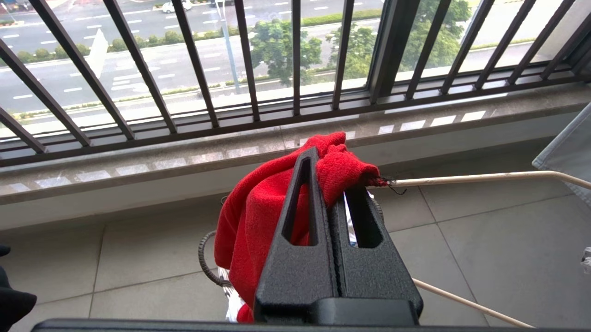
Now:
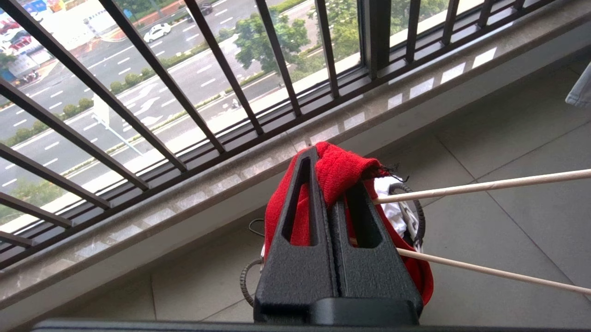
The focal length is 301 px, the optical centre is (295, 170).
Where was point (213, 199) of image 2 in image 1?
[192, 167]
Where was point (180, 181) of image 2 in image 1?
[166, 141]
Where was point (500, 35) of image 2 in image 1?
[490, 101]
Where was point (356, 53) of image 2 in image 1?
[364, 78]
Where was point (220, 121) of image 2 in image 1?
[223, 99]
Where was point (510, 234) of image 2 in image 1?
[453, 278]
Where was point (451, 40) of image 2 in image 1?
[449, 92]
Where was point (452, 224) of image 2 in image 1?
[405, 256]
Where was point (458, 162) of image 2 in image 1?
[425, 202]
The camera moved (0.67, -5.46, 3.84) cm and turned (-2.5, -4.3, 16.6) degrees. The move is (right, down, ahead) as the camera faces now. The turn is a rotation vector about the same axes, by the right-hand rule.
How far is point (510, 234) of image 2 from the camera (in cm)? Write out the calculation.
In image 1: (453, 278)
Lens distortion: small
Corrected for the turn = (453, 278) rotated by (2.5, 4.3, -16.6) degrees = (505, 214)
Shift in y = 214 - 234 = -20 px
Pixels from centre = 214 - 170 = 44 px
Depth = (focal length * move down - pixels from centre * move ahead) / shift = (301 * (-5.46) - 44 * 3.84) / (-20) = (-1643.46 - 168.96) / (-20) = -1812.42 / (-20) = 90.6 cm
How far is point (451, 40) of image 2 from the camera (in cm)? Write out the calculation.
In image 1: (449, 92)
Lens distortion: small
Corrected for the turn = (449, 92) rotated by (2.5, 4.3, -16.6) degrees = (448, 28)
Shift in y = 28 - 40 = -12 px
Pixels from centre = 28 - 170 = -142 px
Depth = (focal length * move down - pixels from centre * move ahead) / shift = (301 * (-5.46) - (-142) * 3.84) / (-12) = (-1643.46 - (-545.28)) / (-12) = -1098.18 / (-12) = 91.5 cm
